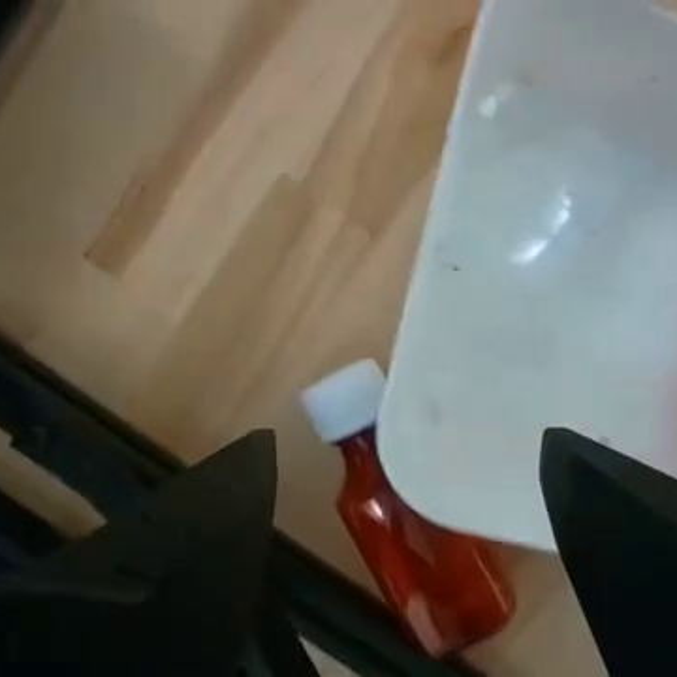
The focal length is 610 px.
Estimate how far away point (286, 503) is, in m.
0.24
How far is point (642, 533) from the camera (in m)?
0.07
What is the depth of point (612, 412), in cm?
22.4
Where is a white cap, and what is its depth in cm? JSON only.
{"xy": [341, 401], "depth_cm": 21.8}
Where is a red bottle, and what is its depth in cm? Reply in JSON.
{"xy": [440, 582], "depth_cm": 21.9}
